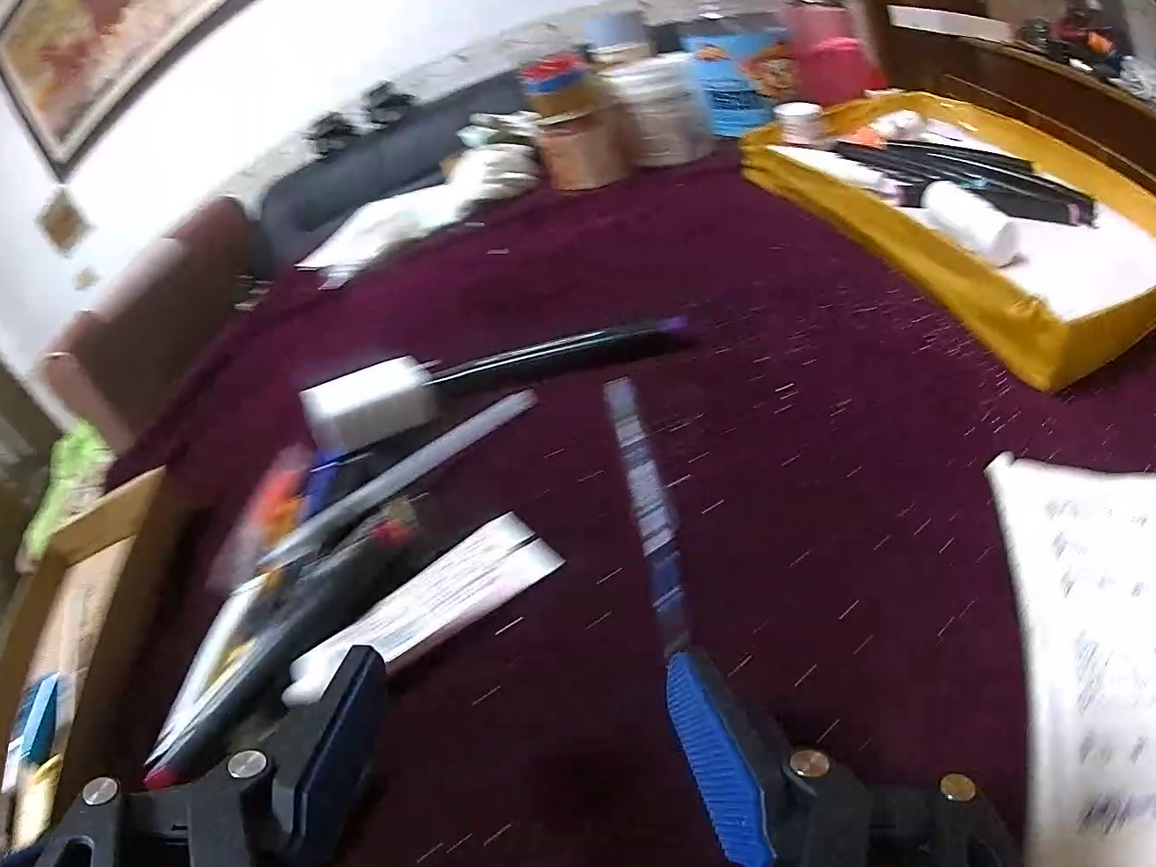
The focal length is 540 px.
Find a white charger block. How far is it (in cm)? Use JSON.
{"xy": [354, 411], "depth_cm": 26.4}
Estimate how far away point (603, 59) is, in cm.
41.4
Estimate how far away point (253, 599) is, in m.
0.221
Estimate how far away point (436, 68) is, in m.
1.261
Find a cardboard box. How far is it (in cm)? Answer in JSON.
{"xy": [81, 573], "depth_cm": 35.0}
